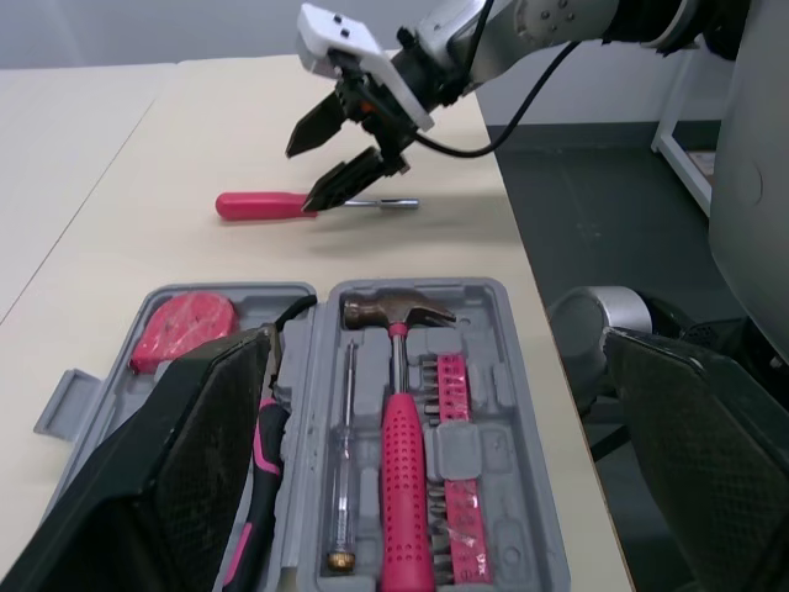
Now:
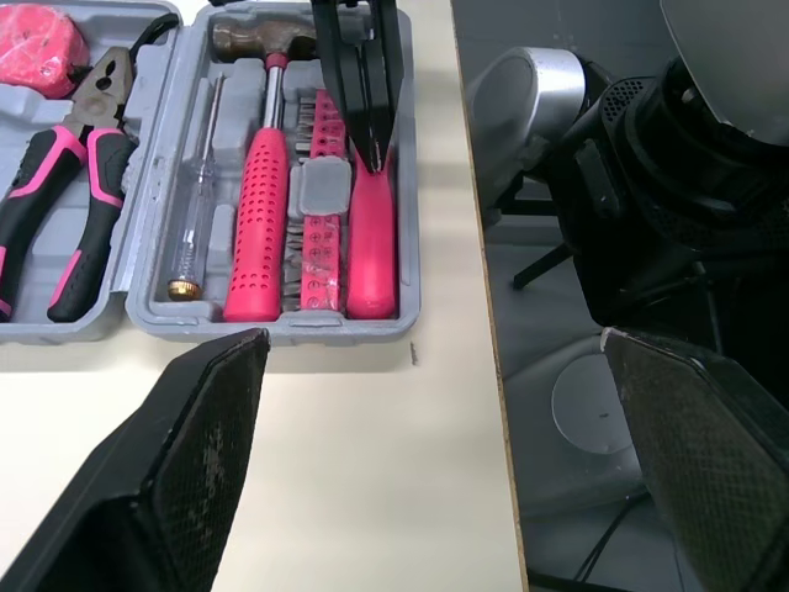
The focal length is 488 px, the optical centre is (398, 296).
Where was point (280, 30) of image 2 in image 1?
[399, 302]
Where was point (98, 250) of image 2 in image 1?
[264, 522]
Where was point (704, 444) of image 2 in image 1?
on the gripper
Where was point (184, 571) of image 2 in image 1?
on the gripper
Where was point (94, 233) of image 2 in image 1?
[260, 504]
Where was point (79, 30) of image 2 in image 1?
[235, 309]
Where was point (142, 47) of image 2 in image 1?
[287, 322]
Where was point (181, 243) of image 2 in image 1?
[337, 511]
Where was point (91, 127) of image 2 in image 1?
hidden
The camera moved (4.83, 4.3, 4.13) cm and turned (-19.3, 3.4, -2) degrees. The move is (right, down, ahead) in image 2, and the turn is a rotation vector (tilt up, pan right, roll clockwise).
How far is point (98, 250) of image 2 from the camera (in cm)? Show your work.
Match in image 1: (264, 522)
Lens distortion: small
With the camera's turn undone = (264, 522) rotated by (19.3, -3.4, 2) degrees = (241, 341)
Disparity in x = 241 − 98 = 143 px
Pixels from centre = 241 − 398 = -157 px
Depth = (focal length × move right − pixels from centre × move ahead) / disparity = (488 × 4.83 − (-157) × 4.13) / 143 = (2357.04 − (-648.41)) / 143 = 3005.45 / 143 = 21.0 cm
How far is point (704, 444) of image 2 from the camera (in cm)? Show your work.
Match in image 1: it moves with the camera, so can't triangulate
Depth by eye ≈ 7.0 cm
